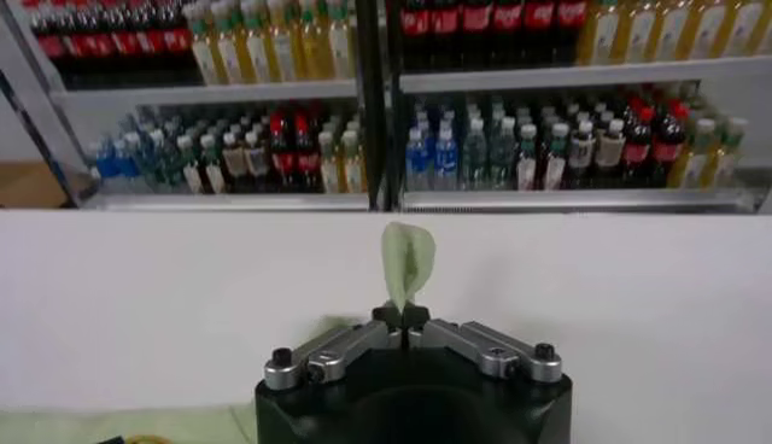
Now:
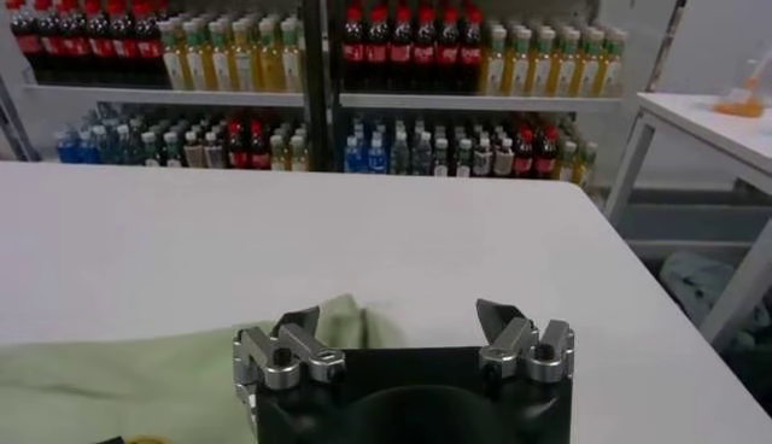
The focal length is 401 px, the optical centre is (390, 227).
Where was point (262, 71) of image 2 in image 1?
[305, 56]
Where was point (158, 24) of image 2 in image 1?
[184, 9]
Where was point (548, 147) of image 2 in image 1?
[673, 129]
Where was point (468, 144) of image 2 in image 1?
[563, 130]
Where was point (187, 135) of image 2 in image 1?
[225, 138]
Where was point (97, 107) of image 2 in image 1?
[135, 111]
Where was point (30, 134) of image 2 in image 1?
[81, 141]
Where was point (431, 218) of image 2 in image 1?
[619, 320]
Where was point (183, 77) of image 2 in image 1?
[216, 71]
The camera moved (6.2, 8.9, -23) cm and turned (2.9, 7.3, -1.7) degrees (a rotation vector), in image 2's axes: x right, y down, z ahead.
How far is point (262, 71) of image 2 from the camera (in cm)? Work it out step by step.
In image 1: (305, 56)
Lens distortion: small
Without the rotation = (305, 56) rotated by (-2.9, -7.3, 1.7) degrees = (257, 71)
Parallax in x = 257 - 262 = -5 px, too small to triangulate
Depth by eye ≈ 124.1 cm
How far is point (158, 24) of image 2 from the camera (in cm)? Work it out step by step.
In image 1: (184, 9)
Lens distortion: small
Without the rotation = (184, 9) rotated by (-2.9, -7.3, 1.7) degrees = (128, 12)
Parallax in x = 128 - 158 = -30 px
Pixels from centre = 128 - 390 = -262 px
Depth = (focal length × move right - pixels from centre × move ahead) / parallax = (401 × 6.2 - (-262) × (-23)) / (-30) = (2486.2 - 6026) / (-30) = -3539.8 / (-30) = 118.0 cm
